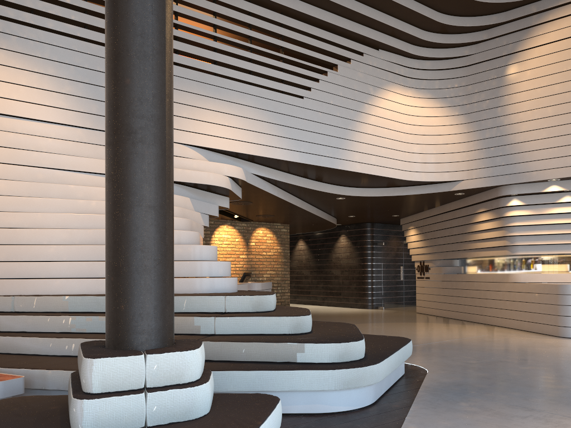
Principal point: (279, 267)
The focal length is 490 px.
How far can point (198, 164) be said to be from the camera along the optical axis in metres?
6.78

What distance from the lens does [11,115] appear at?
17.9 feet

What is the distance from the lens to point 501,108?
8.95 m

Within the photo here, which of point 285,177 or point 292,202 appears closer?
point 285,177

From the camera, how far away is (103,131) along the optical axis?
19.8 ft

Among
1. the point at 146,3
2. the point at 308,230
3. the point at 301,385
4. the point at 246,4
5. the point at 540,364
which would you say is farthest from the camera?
the point at 308,230

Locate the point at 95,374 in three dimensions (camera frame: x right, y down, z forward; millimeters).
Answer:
(-882, 516, 2354)

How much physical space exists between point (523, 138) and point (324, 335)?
649 cm

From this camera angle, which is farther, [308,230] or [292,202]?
[308,230]

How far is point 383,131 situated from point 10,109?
6.08m

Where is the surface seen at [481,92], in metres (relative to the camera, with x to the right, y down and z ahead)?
(3.77, -3.27, 9.18)

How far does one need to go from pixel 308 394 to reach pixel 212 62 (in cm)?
521

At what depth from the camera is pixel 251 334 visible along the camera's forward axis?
4460 mm

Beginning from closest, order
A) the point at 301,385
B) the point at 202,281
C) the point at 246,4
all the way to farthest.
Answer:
the point at 301,385, the point at 202,281, the point at 246,4

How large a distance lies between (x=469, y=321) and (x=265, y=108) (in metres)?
6.86

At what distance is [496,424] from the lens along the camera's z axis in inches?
141

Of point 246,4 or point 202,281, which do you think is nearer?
point 202,281

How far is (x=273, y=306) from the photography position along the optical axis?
16.1 ft

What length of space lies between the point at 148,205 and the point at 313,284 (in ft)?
48.7

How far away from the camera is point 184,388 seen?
2.51 metres

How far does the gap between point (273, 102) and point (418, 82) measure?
140 inches

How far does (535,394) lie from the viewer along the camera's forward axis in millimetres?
4434

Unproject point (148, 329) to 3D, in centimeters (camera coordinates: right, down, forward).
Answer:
(-70, 33, 263)
